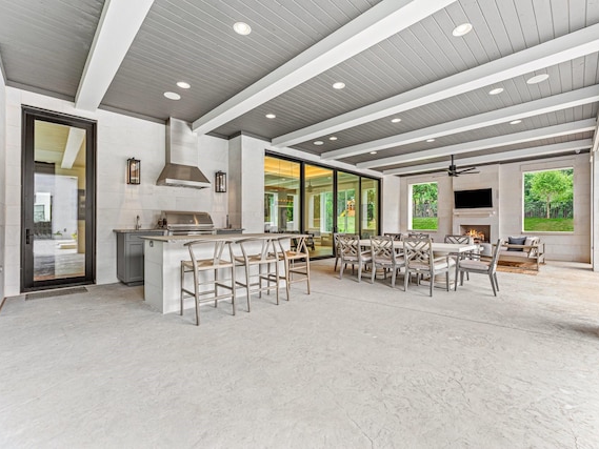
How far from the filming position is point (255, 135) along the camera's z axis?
656 cm

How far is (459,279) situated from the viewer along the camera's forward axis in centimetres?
539

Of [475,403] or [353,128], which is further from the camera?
[353,128]

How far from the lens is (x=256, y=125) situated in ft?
19.7

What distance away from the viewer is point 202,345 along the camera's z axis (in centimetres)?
258

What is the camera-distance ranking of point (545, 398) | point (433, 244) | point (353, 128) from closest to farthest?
point (545, 398) < point (433, 244) < point (353, 128)

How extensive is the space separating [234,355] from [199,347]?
0.38 meters

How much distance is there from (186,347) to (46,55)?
3894mm

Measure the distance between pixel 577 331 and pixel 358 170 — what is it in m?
7.32

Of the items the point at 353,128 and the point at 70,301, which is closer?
the point at 70,301

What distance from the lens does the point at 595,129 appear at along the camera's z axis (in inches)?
215

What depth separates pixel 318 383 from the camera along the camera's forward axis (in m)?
1.94

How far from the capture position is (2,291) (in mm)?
4019

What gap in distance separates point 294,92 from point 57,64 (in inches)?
122

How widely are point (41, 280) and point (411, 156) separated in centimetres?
831

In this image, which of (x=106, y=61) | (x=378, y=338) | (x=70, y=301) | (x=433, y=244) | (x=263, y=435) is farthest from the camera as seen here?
(x=433, y=244)

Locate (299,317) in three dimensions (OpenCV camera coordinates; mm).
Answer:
(6, 1069, 3326)

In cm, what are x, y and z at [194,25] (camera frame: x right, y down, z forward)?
(-109, -207, 304)

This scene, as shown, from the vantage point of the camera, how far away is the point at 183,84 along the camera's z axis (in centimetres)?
429

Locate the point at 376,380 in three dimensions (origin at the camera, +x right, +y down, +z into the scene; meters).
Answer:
(0.53, 1.08, 1.97)

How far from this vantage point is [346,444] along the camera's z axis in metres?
1.40

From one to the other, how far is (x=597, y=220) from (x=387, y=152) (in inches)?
197

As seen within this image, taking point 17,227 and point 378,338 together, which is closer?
point 378,338
